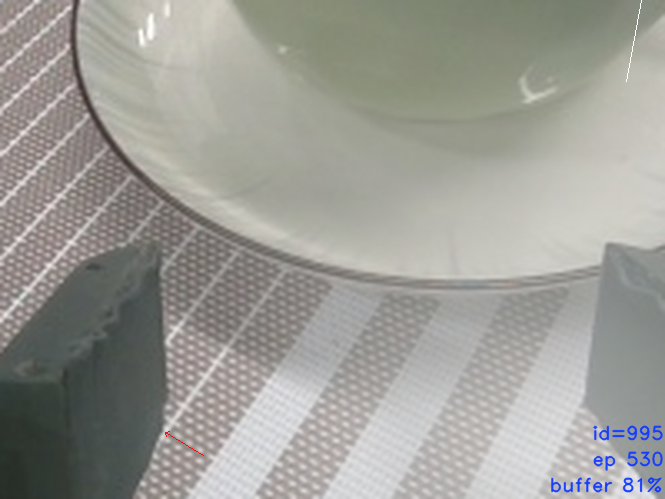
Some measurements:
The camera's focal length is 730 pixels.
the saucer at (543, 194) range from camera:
16 centimetres
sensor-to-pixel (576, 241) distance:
15 centimetres
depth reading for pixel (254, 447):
14 centimetres
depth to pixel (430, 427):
14 centimetres
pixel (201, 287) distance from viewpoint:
16 centimetres
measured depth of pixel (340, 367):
15 centimetres
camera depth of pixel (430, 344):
15 centimetres
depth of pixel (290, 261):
13 centimetres
